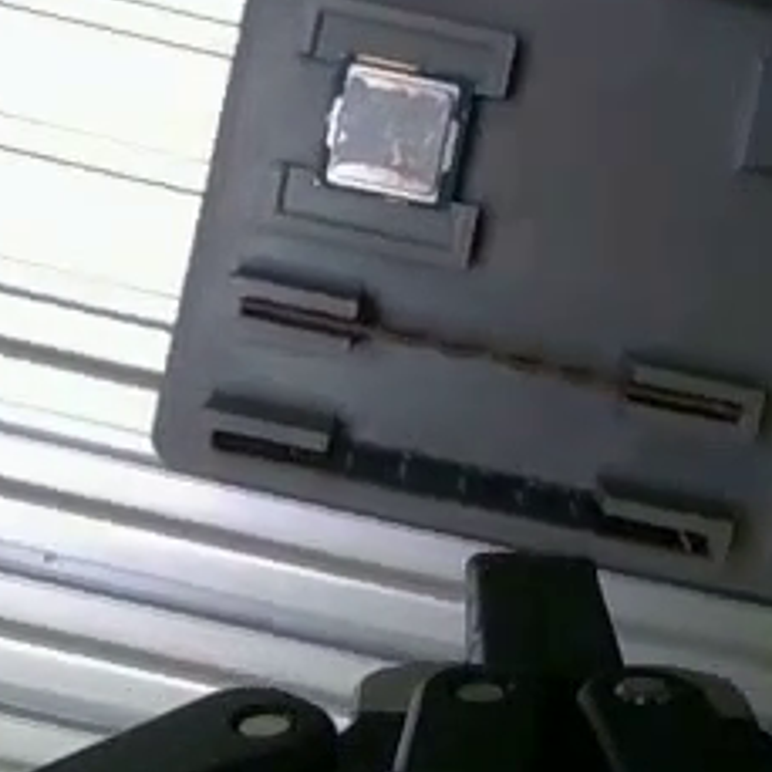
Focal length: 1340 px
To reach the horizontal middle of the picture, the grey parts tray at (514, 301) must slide left.
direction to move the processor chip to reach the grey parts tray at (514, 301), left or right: right
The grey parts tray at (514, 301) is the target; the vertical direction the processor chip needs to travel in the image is down.
